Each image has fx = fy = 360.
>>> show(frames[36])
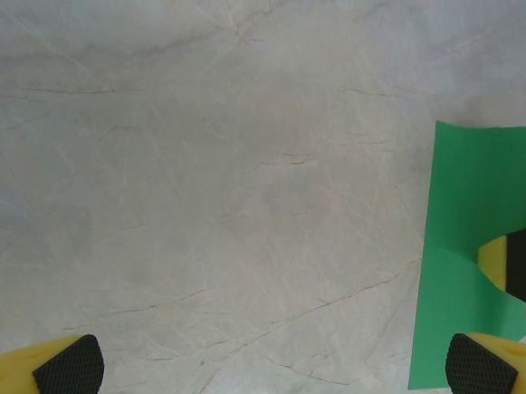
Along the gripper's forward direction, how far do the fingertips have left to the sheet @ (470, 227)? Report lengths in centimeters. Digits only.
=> 17.6
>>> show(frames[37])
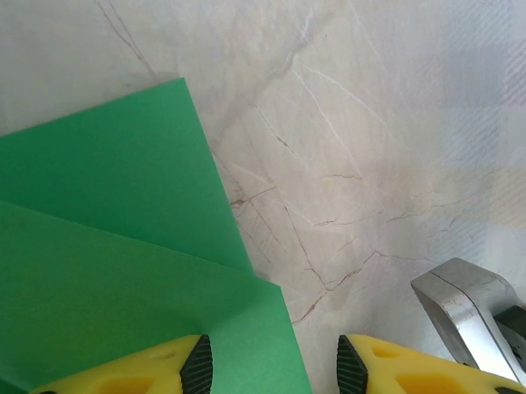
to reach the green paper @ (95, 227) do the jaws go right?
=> No.
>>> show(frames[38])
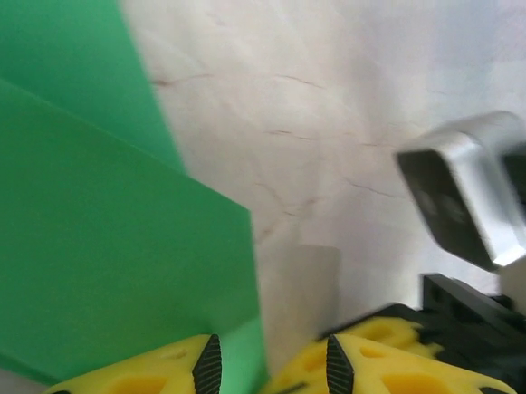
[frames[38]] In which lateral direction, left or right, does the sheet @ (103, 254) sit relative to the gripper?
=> left
